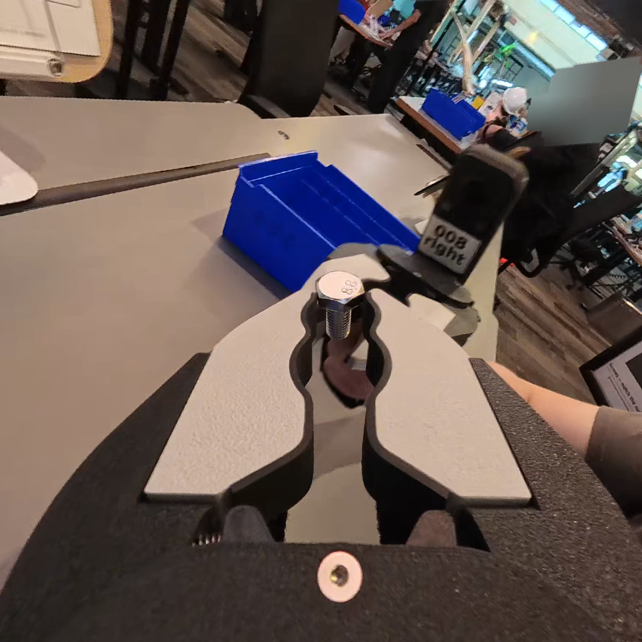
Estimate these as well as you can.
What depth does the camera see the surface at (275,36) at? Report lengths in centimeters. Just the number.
123.7
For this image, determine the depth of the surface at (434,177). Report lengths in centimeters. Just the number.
147.4
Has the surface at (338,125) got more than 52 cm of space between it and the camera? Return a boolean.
True
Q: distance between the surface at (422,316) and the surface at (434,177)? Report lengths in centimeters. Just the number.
146.6
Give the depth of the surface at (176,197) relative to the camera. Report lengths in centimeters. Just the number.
51.1
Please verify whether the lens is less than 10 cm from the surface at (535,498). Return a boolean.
True
